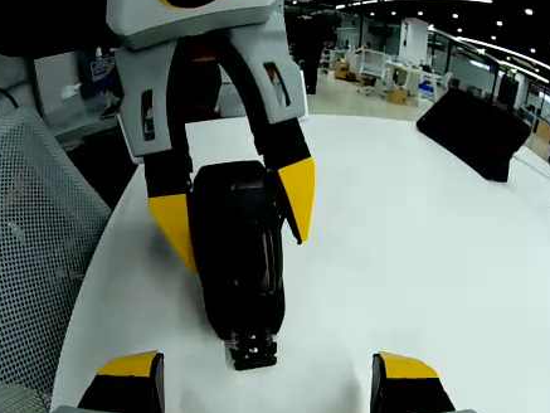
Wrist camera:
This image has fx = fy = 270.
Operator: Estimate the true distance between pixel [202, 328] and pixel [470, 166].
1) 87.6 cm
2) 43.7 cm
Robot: 2
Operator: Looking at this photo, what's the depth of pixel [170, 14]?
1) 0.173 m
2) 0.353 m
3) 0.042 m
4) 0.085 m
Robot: 4
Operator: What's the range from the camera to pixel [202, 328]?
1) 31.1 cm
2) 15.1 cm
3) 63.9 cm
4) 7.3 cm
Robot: 2
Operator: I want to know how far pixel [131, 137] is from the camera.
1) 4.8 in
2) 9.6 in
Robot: 1
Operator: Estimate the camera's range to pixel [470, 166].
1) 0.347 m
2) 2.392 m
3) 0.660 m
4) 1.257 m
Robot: 1
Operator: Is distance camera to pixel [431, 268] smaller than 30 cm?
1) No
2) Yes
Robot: 2
